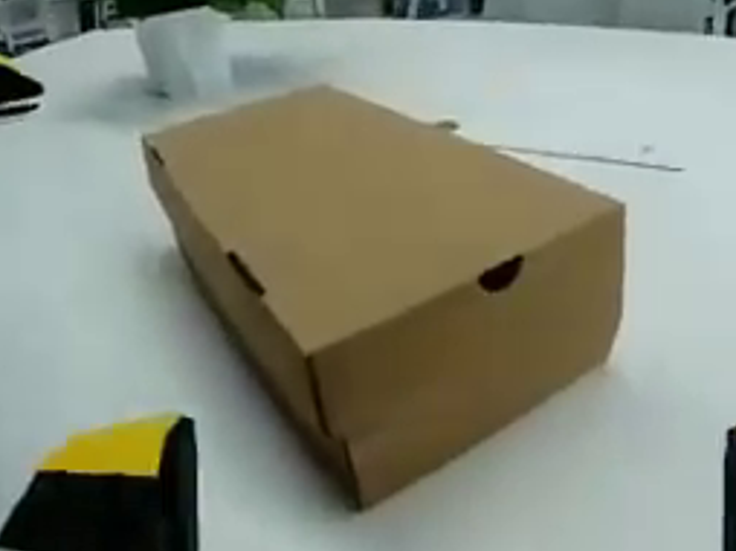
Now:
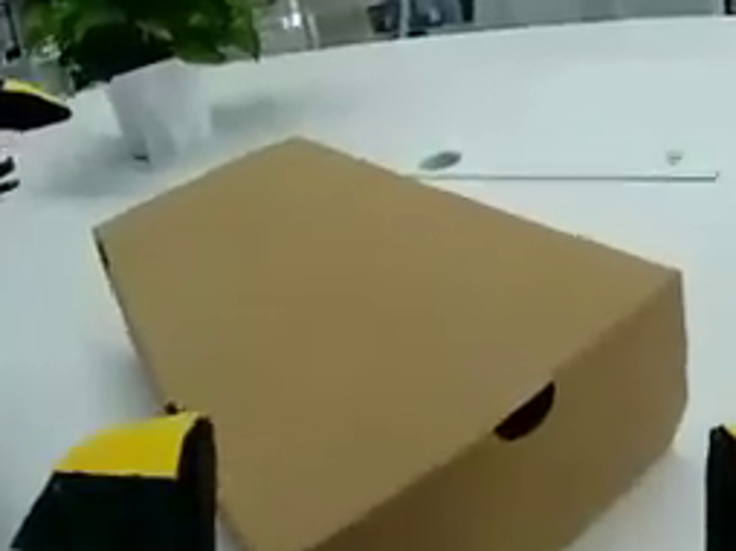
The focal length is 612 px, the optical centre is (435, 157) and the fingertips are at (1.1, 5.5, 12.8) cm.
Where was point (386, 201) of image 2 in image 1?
[398, 137]
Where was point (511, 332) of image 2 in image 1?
[493, 227]
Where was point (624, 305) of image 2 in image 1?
[578, 217]
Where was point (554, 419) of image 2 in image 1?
[519, 286]
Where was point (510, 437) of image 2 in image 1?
[488, 289]
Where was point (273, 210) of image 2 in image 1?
[307, 135]
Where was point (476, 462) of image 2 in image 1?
[463, 302]
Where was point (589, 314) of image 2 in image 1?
[549, 221]
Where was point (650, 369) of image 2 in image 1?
[594, 282]
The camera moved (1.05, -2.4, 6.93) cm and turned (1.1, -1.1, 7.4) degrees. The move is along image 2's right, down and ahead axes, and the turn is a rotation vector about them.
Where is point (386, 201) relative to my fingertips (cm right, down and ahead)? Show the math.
Match in image 1: (398, 137)
Lens distortion: small
With the camera's turn undone = (398, 137) rotated by (-1.1, 1.1, -7.4) degrees = (408, 153)
Shift in y = 153 - 201 = -48 px
Pixels from centre = 153 - 157 = -4 px
Depth = (focal length * move down - pixels from centre * move ahead) / shift = (612 * (-2.4) - (-4) * 6.93) / (-48) = (-1468.8 - (-27.72)) / (-48) = -1441.08 / (-48) = 30.0 cm
Right of the camera = (x - centre x) * depth / focal length = (386 - 435) * 30.0 / 612 = -2.4 cm
Down from the camera = (y - centre y) * depth / focal length = (201 - 157) * 30.0 / 612 = 2.2 cm
From the fingertips = (right, down, depth) - fingertips = (-2.4, 2.2, 30.0) - (1.1, 5.5, 12.8) = (-3.5, -3.3, 17.2) cm
Between the fingers? no
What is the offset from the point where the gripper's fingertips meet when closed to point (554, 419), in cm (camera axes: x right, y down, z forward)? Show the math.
Match in image 1: (519, 286)
Lens distortion: too large to triangulate
Estimated depth: about 15.8 cm
Right of the camera: about 3.3 cm
Down from the camera: about 7.3 cm
From the fingertips = (right, down, depth) - fingertips = (3.3, 7.3, 15.8) - (1.1, 5.5, 12.8) = (2.2, 1.8, 3.0) cm
Between the fingers? no
